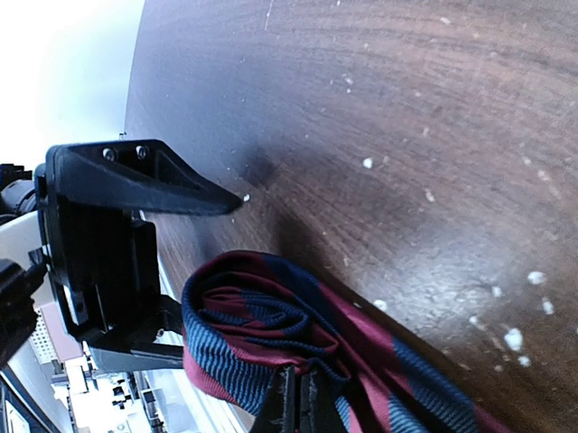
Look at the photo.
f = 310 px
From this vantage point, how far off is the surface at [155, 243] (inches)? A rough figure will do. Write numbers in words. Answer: Seven inches
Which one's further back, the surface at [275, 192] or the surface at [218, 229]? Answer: The surface at [218, 229]
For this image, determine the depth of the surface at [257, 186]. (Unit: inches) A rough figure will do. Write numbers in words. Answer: Five inches
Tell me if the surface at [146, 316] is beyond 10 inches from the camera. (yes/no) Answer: No
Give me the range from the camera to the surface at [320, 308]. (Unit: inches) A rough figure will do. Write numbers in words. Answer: Four inches
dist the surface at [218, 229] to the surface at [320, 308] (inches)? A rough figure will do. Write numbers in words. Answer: Four inches
